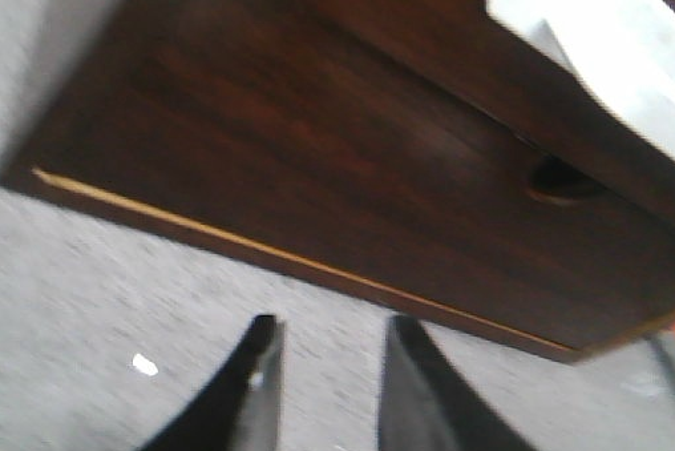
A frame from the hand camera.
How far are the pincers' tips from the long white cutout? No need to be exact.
Around 111 millimetres to the long white cutout.
